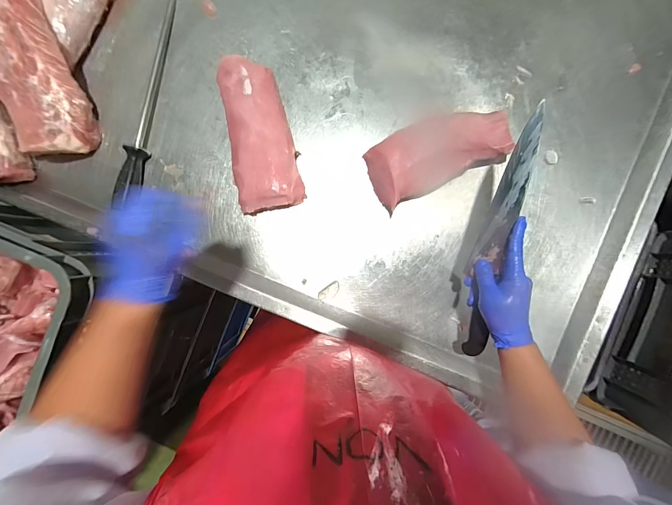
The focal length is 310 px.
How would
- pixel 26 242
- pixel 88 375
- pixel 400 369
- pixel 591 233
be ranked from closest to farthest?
pixel 88 375 < pixel 400 369 < pixel 26 242 < pixel 591 233

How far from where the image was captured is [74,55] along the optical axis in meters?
0.577

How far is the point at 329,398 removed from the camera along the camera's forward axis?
0.303 metres

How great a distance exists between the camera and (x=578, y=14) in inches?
20.89

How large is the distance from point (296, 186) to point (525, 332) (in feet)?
1.356

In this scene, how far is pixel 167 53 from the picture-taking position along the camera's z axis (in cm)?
58.7

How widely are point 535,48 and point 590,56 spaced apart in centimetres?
8.7

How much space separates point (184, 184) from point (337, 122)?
0.997 feet

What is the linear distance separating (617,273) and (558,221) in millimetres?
119

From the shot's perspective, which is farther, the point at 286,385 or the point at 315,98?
the point at 315,98

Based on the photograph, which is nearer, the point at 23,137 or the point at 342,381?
the point at 342,381

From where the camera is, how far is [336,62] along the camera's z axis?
0.560m

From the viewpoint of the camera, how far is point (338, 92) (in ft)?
1.844

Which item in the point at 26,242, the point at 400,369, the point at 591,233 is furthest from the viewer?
the point at 591,233

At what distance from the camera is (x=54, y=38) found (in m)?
0.543

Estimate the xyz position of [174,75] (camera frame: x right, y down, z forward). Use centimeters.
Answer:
(-30.5, -33.4, 58.8)

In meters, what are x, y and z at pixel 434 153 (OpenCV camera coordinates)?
(0.158, -0.159, 0.500)

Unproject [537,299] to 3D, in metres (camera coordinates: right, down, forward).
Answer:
(0.351, 0.082, 0.542)

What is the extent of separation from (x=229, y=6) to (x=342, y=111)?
0.968 feet

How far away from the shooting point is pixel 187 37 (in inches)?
23.06

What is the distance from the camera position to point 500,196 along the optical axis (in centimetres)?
43.2

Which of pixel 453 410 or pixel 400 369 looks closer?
pixel 453 410

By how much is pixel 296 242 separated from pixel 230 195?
0.147 m
